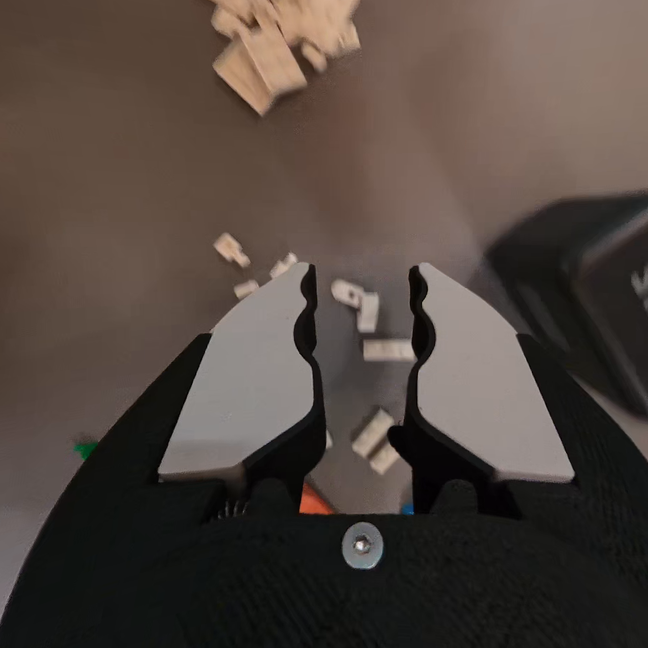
the spot at pixel [597, 524] camera depth - 54 millimeters
the spot at pixel [135, 366] vs the spot at pixel [550, 223] depth delta - 55 millimeters
the spot at pixel [168, 154] distance from viewpoint - 159 millimeters
est. distance the spot at pixel [550, 223] to the spot at pixel [124, 319] - 189 millimeters
